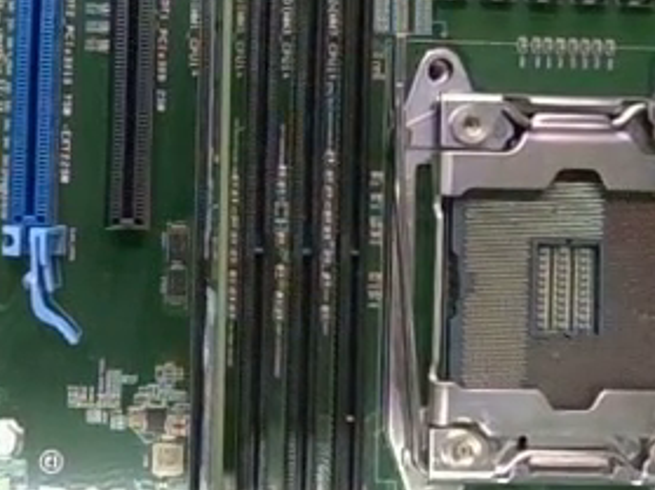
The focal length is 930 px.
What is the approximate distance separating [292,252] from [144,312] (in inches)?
1.37

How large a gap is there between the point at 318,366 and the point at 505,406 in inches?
1.61

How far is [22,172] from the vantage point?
18.7cm

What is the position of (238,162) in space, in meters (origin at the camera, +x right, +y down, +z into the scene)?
(-0.020, -0.018, 0.201)

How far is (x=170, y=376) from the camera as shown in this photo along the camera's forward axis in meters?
0.20

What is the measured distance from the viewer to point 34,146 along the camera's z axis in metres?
0.19

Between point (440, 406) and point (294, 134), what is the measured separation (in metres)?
0.07

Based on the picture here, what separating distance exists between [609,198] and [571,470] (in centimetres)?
5.9

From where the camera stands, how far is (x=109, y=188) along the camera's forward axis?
195 millimetres

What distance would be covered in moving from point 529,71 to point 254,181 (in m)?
0.07

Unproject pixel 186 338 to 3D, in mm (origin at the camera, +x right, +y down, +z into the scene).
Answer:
(-31, 20, 201)

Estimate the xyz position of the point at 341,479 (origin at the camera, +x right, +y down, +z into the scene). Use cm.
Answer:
(0.2, 5.0, 20.5)

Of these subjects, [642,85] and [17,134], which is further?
[642,85]

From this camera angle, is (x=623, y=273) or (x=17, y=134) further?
(x=623, y=273)

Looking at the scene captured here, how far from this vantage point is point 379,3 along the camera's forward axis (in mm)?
206

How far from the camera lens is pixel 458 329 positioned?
0.680ft

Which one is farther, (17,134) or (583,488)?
(583,488)

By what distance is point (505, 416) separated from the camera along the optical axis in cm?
20.7

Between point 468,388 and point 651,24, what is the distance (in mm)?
91

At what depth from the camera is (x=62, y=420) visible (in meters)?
0.20

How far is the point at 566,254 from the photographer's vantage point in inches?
8.29
